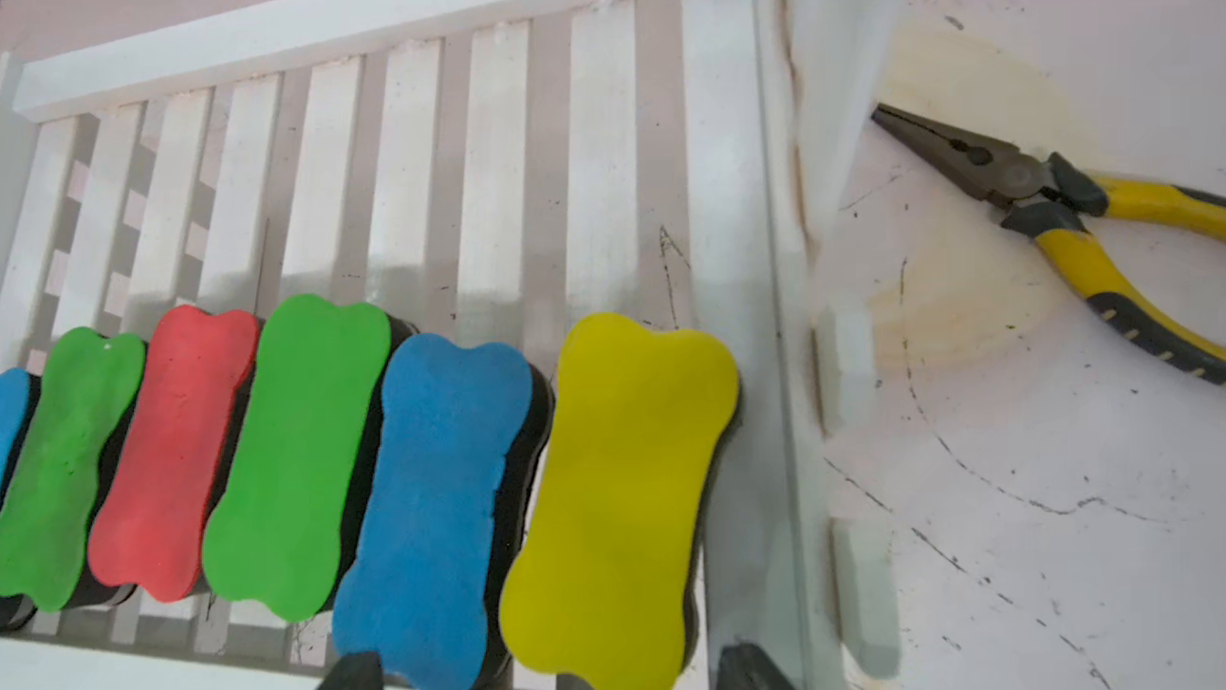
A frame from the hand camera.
Between the red eraser at (201, 348) and the yellow-topped eraser at (593, 594), what's closest to the camera?
yellow-topped eraser
What's the z-distance of the blue eraser at (467, 404) from the camera, in centimetres? Digits only.
14.7
Let me know whether the yellow-topped eraser at (593, 594) exceeds 7 centimeters in width.
No
I'm wondering how far the red eraser at (201, 348) is from the blue eraser at (467, 404). Answer in centimetres. Digits only.
8.1
Determine whether the blue eraser at (467, 404) is narrower than 5 centimeters.
Yes
